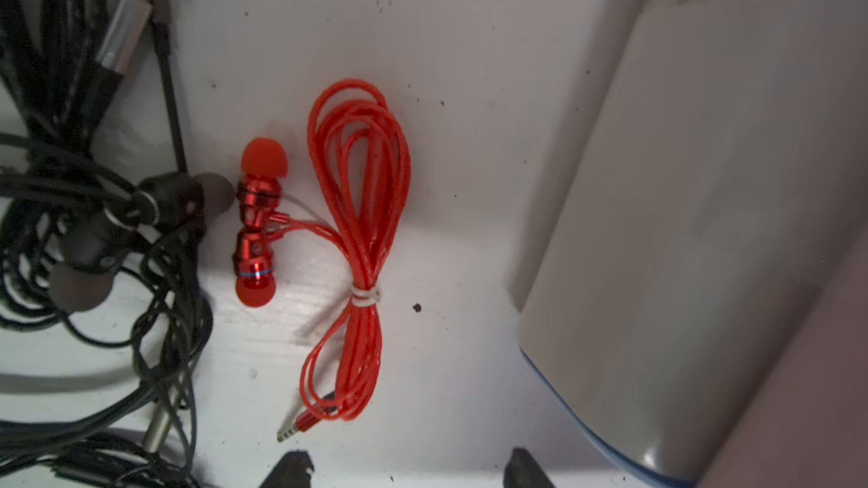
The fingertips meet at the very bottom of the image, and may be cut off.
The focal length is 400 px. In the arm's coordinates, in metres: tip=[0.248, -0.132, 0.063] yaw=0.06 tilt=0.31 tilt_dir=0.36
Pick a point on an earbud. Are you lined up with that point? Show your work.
Earbud: at (263, 159)
Going straight down, the gripper lands at: (368, 347)
Error right in the picture ≈ -0.025 m
Error up in the picture ≈ 0.061 m
Picture right, in the arm's axes = (cos(yaw), sin(yaw)) = (cos(0.06), sin(0.06)) = (0.998, 0.060)
Picture up, in the arm's axes = (-sin(yaw), cos(yaw)) = (-0.060, 0.998)
Move = error right × picture right + error up × picture up = -0.025 × (0.998, 0.060) + 0.061 × (-0.060, 0.998) = (-0.029, 0.059) m
Target = tip + move = (0.248, -0.132) + (-0.029, 0.059) = (0.219, -0.073) m
Distance to move = √((-0.029)² + 0.059²) = 0.066 m
Lined up (within 0.02 m)? 0.066 ≥ 0.02, so no
